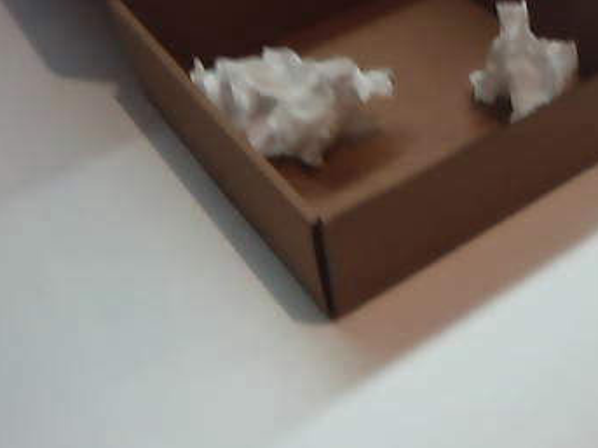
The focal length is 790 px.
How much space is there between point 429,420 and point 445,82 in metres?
0.204

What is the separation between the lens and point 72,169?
42.0 centimetres

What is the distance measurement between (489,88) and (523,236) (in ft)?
0.282

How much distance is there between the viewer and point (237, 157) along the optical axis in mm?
341

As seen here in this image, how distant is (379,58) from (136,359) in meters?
0.220

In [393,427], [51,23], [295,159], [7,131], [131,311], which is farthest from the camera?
[51,23]

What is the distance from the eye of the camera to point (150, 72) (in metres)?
0.410

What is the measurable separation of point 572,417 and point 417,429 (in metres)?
0.062

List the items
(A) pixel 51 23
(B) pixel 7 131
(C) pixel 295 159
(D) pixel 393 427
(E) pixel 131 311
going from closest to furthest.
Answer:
(D) pixel 393 427
(E) pixel 131 311
(C) pixel 295 159
(B) pixel 7 131
(A) pixel 51 23

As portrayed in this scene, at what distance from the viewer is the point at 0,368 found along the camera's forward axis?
1.134 ft

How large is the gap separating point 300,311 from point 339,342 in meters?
0.024

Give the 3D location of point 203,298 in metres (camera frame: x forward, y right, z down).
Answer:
(0.357, -0.042, 0.033)

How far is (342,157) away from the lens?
1.324 feet

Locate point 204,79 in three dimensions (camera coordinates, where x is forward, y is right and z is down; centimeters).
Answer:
(41.4, -4.6, -7.2)

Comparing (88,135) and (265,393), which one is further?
(88,135)

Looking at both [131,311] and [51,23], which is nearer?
[131,311]

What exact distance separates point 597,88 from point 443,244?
0.096m

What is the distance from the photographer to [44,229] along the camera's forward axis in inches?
15.57

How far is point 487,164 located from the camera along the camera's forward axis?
330 millimetres

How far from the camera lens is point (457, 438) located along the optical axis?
0.297 m

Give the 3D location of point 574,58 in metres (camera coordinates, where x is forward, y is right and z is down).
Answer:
(0.388, 0.137, -0.083)

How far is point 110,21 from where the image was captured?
50.1cm
